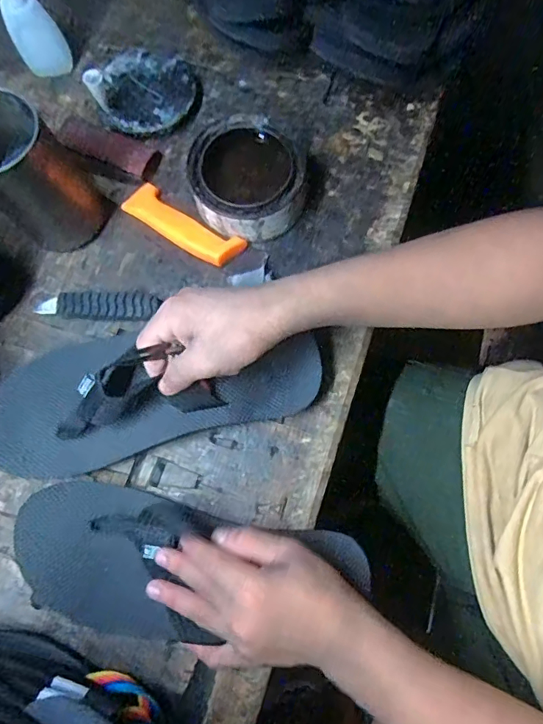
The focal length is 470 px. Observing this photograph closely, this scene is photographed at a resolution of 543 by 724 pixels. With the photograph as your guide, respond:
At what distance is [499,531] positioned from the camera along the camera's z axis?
1.259 feet

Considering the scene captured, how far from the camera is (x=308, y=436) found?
425mm

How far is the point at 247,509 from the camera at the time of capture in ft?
1.332

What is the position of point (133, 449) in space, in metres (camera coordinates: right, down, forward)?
(-0.120, 0.081, 0.428)

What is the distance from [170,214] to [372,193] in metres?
0.203

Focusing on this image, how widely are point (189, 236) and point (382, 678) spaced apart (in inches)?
15.94

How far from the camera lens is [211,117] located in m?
0.530

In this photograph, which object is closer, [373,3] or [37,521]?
[37,521]

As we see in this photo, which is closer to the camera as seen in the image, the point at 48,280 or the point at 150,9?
the point at 48,280

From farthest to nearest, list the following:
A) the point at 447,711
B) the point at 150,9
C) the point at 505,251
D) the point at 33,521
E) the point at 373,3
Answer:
the point at 150,9 > the point at 373,3 > the point at 33,521 > the point at 505,251 > the point at 447,711

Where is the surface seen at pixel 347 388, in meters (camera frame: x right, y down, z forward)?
(0.072, 0.027, 0.435)

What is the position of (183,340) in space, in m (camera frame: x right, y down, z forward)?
(-0.064, -0.013, 0.366)

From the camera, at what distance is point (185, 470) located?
0.424 meters

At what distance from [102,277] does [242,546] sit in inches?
11.44

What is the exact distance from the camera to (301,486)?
1.341 ft

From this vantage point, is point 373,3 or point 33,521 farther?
point 373,3

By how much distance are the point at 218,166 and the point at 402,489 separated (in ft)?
1.238

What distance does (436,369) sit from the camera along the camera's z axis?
1.789 ft

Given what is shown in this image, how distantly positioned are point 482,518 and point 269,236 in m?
0.334

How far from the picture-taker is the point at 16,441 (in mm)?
443

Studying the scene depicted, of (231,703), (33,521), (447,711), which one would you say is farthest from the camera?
(33,521)

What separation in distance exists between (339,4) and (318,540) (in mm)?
490

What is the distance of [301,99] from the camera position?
20.85 inches
